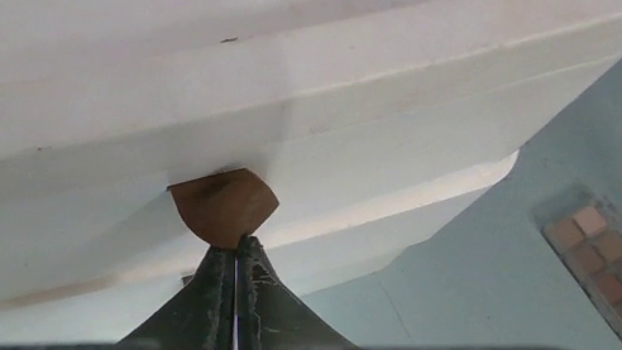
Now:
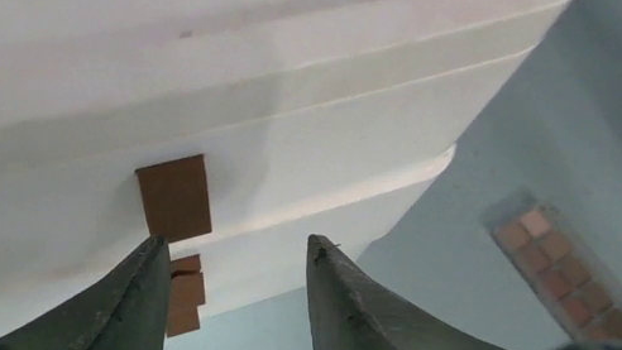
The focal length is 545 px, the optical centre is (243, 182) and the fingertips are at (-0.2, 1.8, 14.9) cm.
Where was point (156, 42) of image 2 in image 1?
[192, 47]
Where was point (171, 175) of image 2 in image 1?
[208, 194]
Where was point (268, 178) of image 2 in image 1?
[312, 189]
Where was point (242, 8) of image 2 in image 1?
[294, 3]
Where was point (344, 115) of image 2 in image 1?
[408, 127]
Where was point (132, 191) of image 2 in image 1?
[166, 206]
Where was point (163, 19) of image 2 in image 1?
[201, 18]
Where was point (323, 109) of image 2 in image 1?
[384, 120]
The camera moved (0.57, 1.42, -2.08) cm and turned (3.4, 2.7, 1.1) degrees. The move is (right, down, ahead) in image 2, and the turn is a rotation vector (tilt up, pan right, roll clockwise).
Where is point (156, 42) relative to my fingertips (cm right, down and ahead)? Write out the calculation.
Match in image 1: (192, 47)
Lens distortion: small
Corrected for the turn = (192, 47) rotated by (-3.4, -2.7, -1.1) degrees = (165, 81)
Disparity in y = 81 - 42 = 39 px
Pixels from centre = 81 - 182 = -101 px
Depth = (focal length × move down - pixels from centre × move ahead) / disparity = (545 × 1.42 - (-101) × (-2.08)) / 39 = (773.9 - 210.08) / 39 = 563.82 / 39 = 14.5 cm
Right of the camera = (x - centre x) × depth / focal length = (156 - 243) × 14.5 / 545 = -2.3 cm
Down from the camera = (y - centre y) × depth / focal length = (42 - 182) × 14.5 / 545 = -3.7 cm
From the fingertips = (right, down, depth) - fingertips = (-2.3, -3.7, 14.5) - (-0.2, 1.8, 14.9) = (-2.1, -5.5, -0.4) cm
If I closed now, would that point be between the fingertips? no
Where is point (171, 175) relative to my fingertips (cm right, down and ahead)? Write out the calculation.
Match in image 1: (208, 194)
Lens distortion: small
Corrected for the turn = (208, 194) rotated by (-3.4, -2.7, -1.1) degrees = (183, 227)
Disparity in y = 227 - 175 = 52 px
Pixels from centre = 227 - 182 = 45 px
Depth = (focal length × move down - pixels from centre × move ahead) / disparity = (545 × 1.42 - 45 × (-2.08)) / 52 = (773.9 - (-93.6)) / 52 = 867.5 / 52 = 16.7 cm
Right of the camera = (x - centre x) × depth / focal length = (171 - 243) × 16.7 / 545 = -2.2 cm
Down from the camera = (y - centre y) × depth / focal length = (175 - 182) × 16.7 / 545 = -0.2 cm
From the fingertips = (right, down, depth) - fingertips = (-2.2, -0.2, 16.7) - (-0.2, 1.8, 14.9) = (-2.0, -2.0, 1.8) cm
If I closed now, would that point be between the fingertips? no
